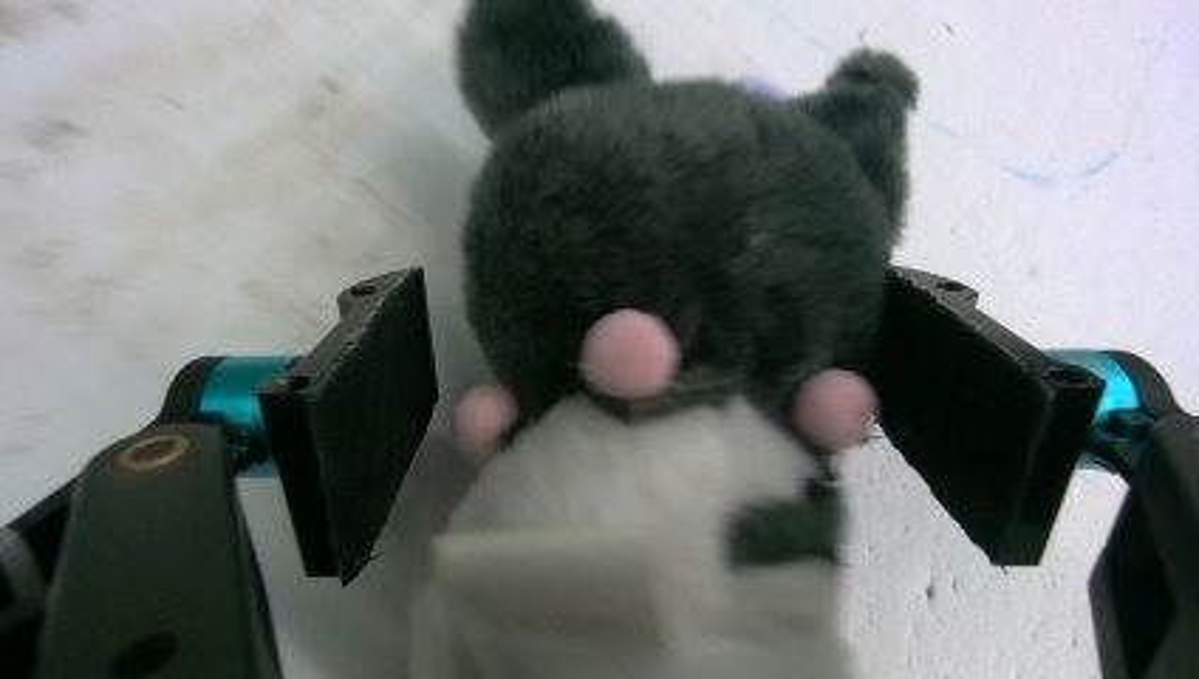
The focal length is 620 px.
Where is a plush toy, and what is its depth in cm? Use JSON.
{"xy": [685, 219], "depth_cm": 7.9}
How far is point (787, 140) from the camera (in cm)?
8.4
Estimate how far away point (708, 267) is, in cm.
8.0
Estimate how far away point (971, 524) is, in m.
0.082
